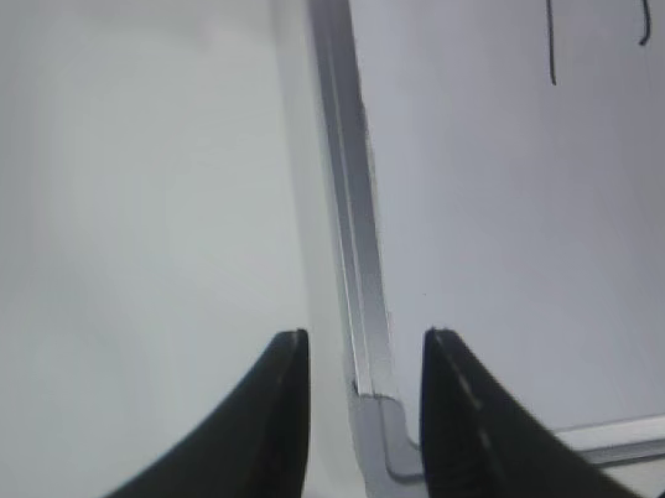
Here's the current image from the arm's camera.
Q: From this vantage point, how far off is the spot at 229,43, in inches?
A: 10.3 inches
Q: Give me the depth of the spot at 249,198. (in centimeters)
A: 26.7 centimeters
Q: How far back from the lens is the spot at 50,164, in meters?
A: 0.262 meters
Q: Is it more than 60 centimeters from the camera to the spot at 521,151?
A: no
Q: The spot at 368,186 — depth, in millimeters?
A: 268 millimeters
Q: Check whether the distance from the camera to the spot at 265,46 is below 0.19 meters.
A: no
